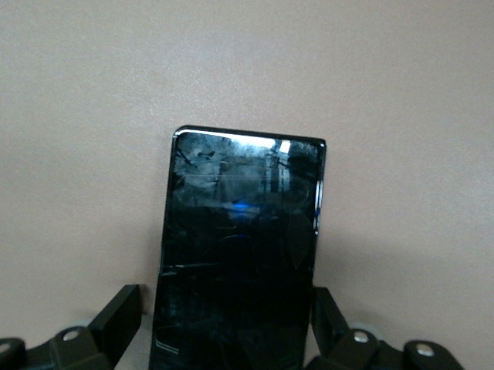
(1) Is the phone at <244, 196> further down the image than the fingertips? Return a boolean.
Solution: false
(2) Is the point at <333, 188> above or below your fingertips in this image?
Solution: above
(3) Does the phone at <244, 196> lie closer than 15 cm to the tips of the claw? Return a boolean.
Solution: true
